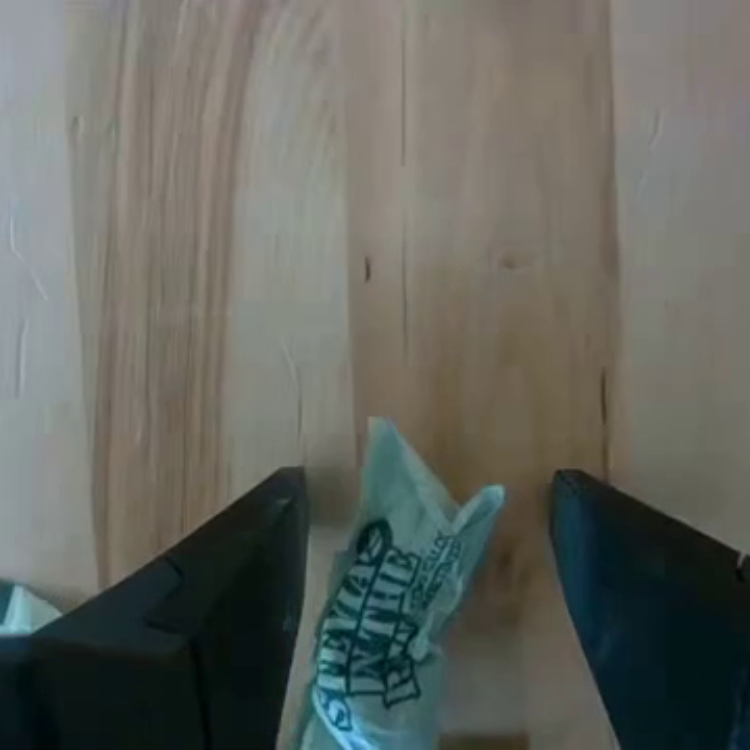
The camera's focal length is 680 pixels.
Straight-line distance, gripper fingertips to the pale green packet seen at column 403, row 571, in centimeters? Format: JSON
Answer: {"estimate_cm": 1.4}
